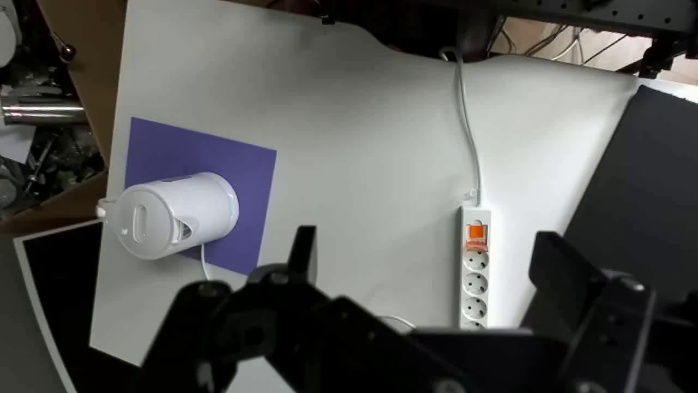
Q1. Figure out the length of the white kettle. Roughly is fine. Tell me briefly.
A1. It comes to about 8 inches.

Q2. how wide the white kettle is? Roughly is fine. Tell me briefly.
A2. 5 inches

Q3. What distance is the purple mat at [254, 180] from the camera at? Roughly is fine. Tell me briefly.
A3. Maybe 31 inches.

